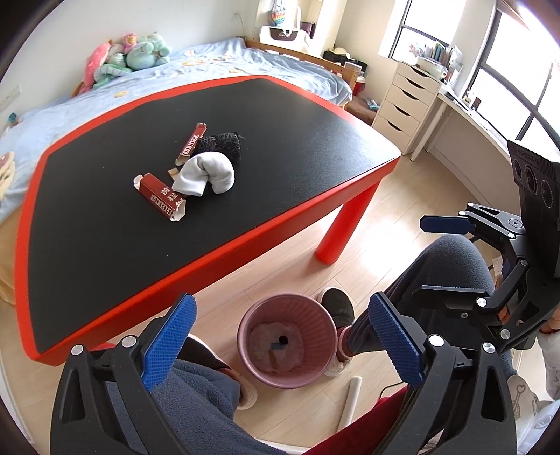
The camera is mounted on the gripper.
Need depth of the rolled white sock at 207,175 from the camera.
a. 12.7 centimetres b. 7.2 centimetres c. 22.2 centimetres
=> c.
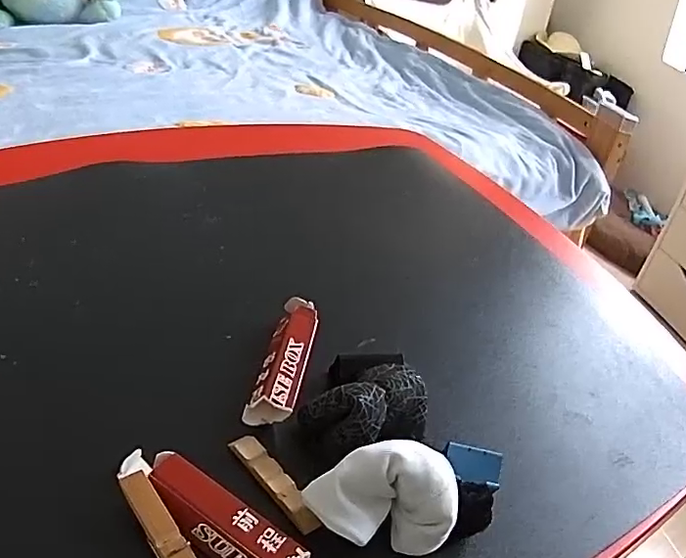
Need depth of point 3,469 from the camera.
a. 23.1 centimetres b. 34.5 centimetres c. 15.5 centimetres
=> a.
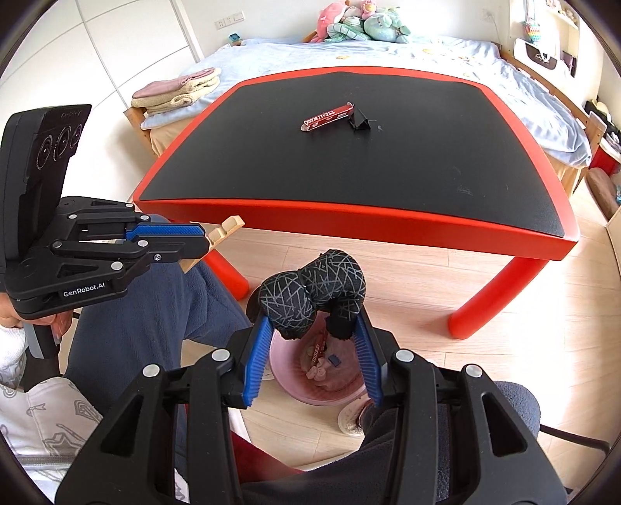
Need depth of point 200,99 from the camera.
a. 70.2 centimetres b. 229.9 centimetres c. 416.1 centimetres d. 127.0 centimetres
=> a.
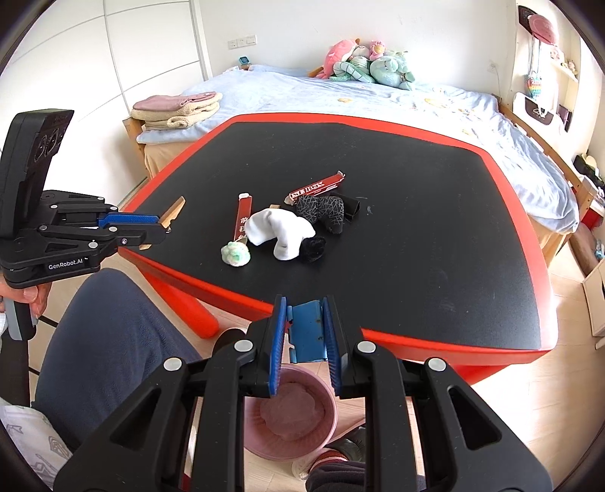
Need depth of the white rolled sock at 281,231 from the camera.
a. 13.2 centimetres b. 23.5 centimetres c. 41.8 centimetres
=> b.
